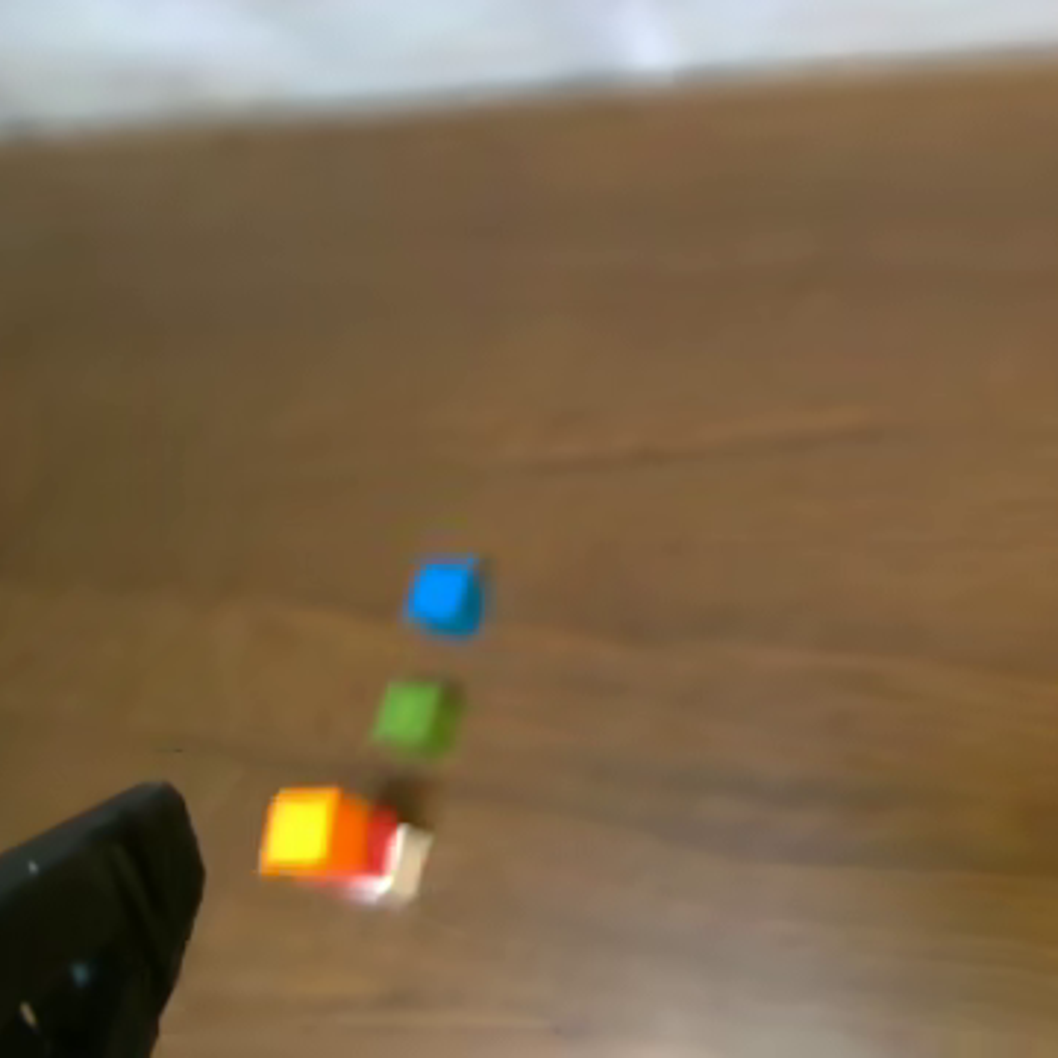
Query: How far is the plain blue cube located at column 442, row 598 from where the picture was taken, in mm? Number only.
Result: 443
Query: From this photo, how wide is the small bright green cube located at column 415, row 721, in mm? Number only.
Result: 35
